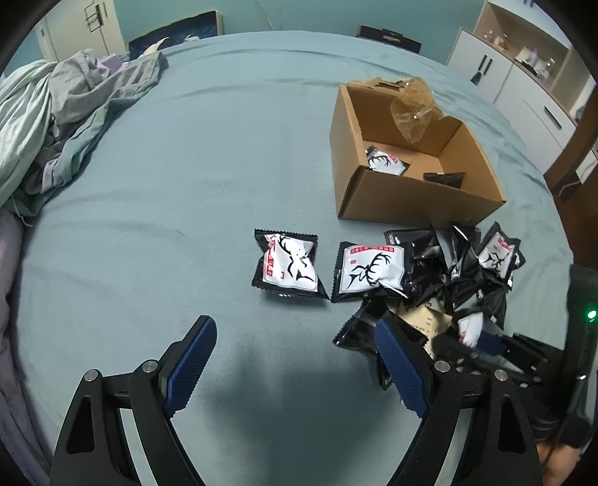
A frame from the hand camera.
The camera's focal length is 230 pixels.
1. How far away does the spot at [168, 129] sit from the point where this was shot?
0.272 meters
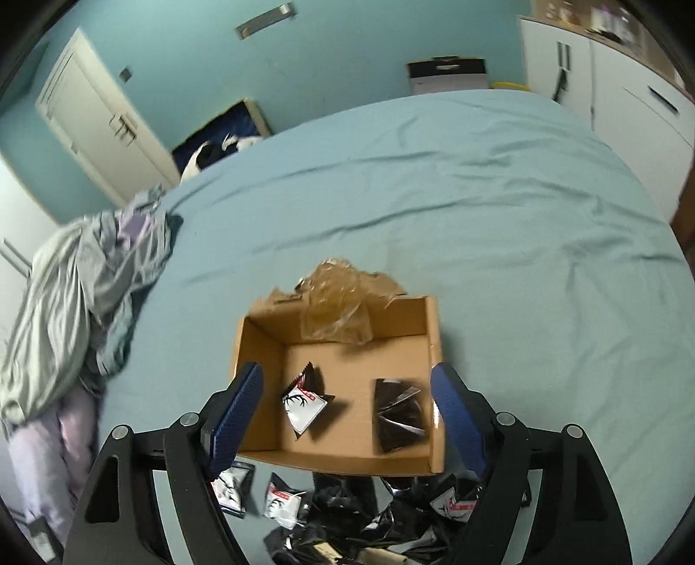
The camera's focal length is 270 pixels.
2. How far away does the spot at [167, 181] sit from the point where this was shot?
1.655 meters
